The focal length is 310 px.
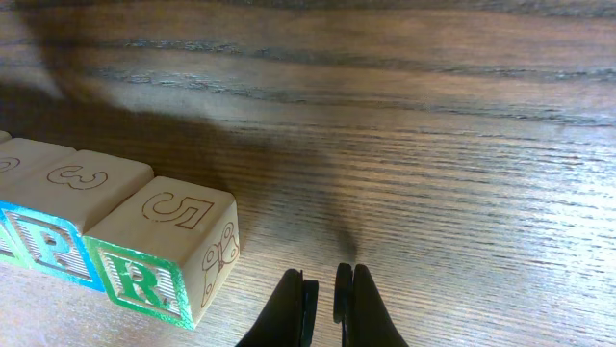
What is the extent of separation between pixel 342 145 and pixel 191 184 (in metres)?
0.05

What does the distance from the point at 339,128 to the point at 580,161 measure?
0.05 meters

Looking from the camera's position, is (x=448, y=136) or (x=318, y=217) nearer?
(x=448, y=136)

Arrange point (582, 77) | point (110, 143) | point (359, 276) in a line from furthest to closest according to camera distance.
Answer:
point (110, 143)
point (359, 276)
point (582, 77)

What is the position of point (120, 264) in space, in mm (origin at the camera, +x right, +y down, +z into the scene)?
(-50, 25, 84)

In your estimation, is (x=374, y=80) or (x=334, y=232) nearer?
(x=374, y=80)

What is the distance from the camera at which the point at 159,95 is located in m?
0.09

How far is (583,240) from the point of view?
7.6cm

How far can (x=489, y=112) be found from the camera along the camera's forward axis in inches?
2.67

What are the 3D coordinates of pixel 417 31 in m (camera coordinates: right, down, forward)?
(0.023, -0.029, 0.064)

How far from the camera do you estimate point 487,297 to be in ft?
0.31

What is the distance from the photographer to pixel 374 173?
0.08 m

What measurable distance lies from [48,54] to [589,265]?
16.2 cm

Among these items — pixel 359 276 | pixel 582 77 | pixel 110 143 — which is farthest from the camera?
pixel 110 143

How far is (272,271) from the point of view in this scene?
0.12m

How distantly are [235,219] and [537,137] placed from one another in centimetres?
8.5

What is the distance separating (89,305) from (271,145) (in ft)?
0.55

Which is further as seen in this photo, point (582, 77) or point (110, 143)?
point (110, 143)

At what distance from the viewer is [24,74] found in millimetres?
101

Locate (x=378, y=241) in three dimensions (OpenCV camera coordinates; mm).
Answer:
(22, 21, 94)

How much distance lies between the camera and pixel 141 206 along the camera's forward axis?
0.09 metres

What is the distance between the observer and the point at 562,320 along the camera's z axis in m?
0.09

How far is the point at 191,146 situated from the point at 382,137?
0.188 feet
